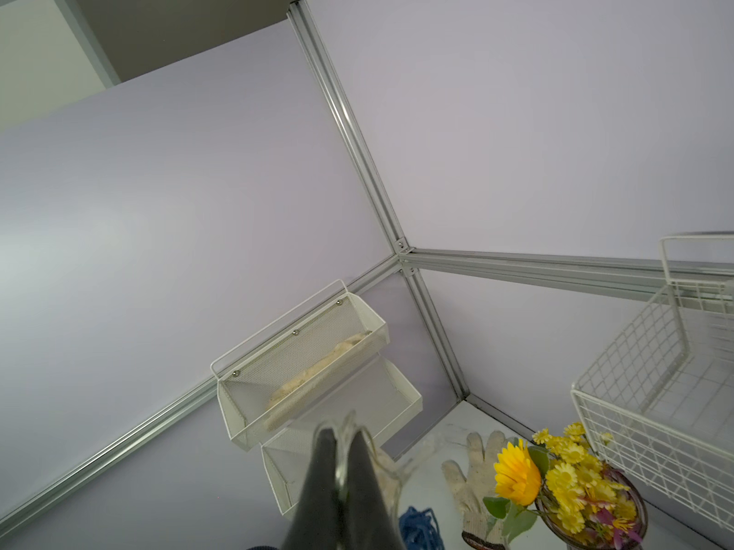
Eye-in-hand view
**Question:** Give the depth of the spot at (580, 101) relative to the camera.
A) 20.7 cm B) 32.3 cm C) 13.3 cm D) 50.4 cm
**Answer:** B

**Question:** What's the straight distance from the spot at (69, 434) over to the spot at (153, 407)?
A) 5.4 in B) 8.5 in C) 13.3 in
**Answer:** A

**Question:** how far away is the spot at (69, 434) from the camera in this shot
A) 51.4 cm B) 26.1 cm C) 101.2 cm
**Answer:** A

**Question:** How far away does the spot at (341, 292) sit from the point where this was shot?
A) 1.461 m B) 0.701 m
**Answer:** B

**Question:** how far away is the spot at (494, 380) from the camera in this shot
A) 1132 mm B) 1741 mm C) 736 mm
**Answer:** C

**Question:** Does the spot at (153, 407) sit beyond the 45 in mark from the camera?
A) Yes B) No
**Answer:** B

